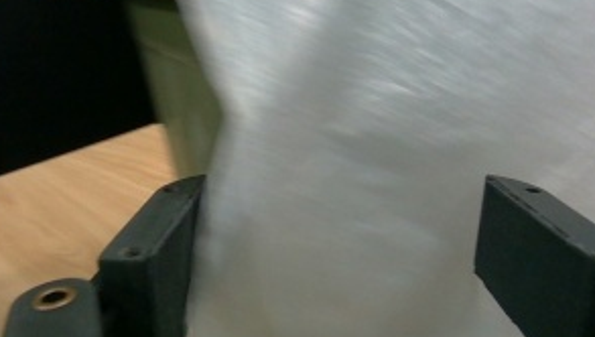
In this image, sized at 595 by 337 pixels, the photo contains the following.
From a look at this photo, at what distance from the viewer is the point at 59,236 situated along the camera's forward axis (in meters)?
0.353

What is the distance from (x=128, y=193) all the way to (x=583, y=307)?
1.321ft

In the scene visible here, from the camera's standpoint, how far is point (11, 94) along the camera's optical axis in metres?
0.990

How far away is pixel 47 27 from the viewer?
1.000m

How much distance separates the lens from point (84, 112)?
1.091 m

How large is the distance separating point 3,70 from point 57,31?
0.471 ft

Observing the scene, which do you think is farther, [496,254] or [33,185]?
[33,185]

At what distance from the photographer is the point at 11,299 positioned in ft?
0.950

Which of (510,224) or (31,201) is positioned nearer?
(510,224)

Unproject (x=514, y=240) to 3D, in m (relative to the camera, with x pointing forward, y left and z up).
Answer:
(0.087, -0.044, -0.014)

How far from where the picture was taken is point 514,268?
87mm

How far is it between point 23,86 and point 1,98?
0.052m

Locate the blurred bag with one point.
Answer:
(384, 141)

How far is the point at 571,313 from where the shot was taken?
0.225 ft

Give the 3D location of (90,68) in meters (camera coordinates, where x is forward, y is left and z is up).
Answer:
(1.077, 0.499, 0.242)

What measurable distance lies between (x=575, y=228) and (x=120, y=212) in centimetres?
37.2

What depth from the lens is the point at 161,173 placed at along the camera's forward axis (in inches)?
17.75
